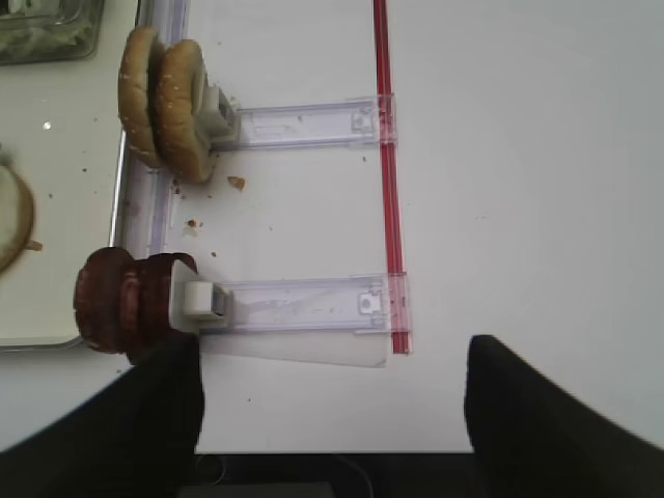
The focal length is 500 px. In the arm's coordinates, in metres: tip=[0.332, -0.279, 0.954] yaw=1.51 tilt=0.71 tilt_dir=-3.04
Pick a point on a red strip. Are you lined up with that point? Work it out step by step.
Red strip: pixel (388, 155)
Going straight down, the gripper lands at: (375, 390)
Gap right in the image ≈ 0.013 m
Gap up in the image ≈ 0.160 m
Image right, in the arm's axes = (cos(yaw), sin(yaw)) = (cos(1.51), sin(1.51)) = (0.061, 0.998)
Image up, in the arm's axes = (-sin(yaw), cos(yaw)) = (-0.998, 0.061)
Move = gap right * image right + gap up * image up = 0.013 * (0.061, 0.998) + 0.160 * (-0.998, 0.061) = (-0.159, 0.023) m
Goal = tip + move = (0.332, -0.279) + (-0.159, 0.023) = (0.173, -0.256) m
Length of the move = sqrt((-0.159)^2 + 0.023^2) = 0.161 m
Lined up (within 0.02 m)? 0.161 >= 0.02, so no
